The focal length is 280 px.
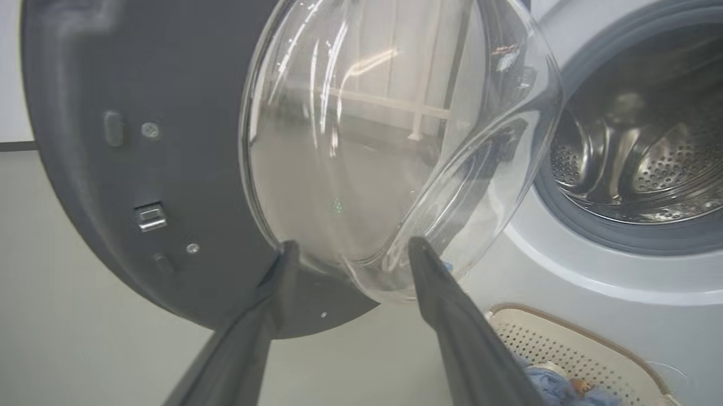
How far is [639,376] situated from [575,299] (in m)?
0.15

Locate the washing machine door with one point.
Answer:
(169,170)

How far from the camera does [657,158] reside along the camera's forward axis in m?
0.56

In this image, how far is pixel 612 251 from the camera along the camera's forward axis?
0.42 m

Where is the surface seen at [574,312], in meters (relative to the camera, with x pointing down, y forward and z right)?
(0.196, 0.476, 0.373)

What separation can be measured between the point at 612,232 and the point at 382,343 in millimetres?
446

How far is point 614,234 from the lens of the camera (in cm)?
40.9

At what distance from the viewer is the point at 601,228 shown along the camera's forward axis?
41.6 cm

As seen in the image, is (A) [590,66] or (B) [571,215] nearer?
(A) [590,66]

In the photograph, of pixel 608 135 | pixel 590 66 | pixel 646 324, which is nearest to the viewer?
pixel 590 66

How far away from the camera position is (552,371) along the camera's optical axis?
0.42 meters

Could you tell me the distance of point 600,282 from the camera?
447 millimetres

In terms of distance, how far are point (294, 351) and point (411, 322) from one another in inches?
9.96

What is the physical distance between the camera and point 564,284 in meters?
0.47

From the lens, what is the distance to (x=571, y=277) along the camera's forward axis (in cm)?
46.1

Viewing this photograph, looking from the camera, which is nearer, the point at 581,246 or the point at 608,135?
the point at 581,246

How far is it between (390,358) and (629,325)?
1.343 feet

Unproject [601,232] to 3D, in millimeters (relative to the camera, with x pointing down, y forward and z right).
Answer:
(49, 418, 371)
